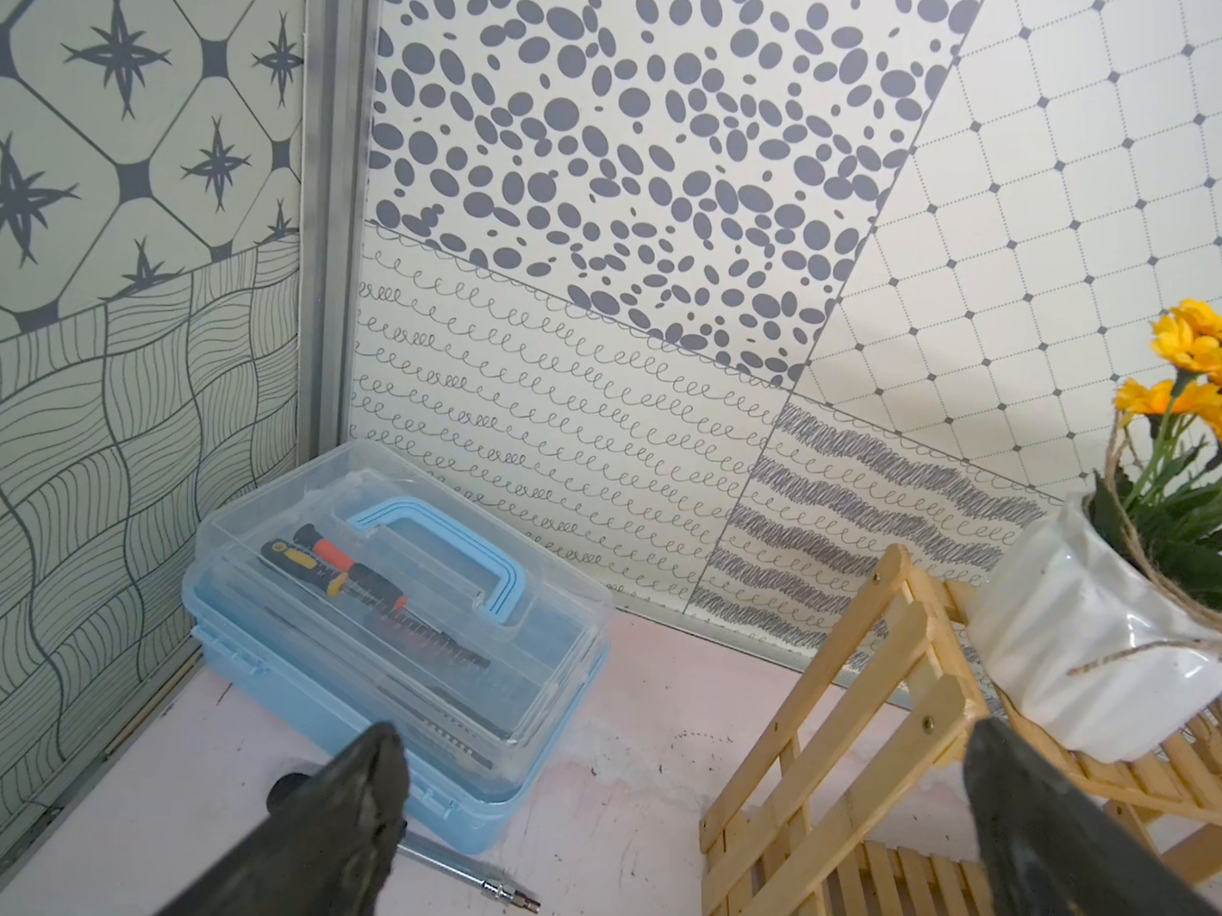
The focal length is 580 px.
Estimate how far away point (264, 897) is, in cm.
6.4
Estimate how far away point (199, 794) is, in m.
0.358
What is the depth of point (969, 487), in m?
0.539
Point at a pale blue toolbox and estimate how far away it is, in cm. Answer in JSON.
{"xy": [371, 602], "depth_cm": 39.7}
